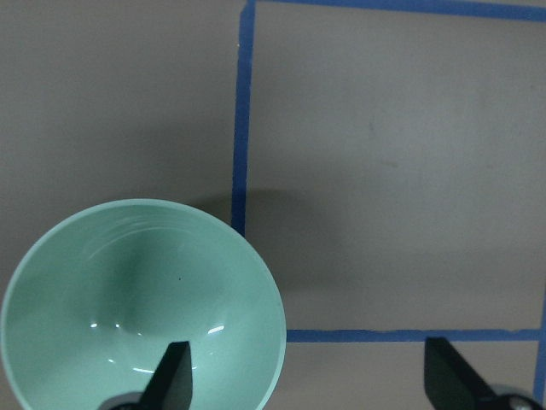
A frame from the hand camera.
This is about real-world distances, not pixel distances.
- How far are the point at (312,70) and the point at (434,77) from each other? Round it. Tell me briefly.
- It's about 9 centimeters.
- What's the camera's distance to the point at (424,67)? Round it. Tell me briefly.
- Close to 27 centimeters.
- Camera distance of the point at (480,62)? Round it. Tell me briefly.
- That's 28 centimeters.
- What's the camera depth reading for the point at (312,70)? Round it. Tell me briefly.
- Somewhere near 27 centimeters.
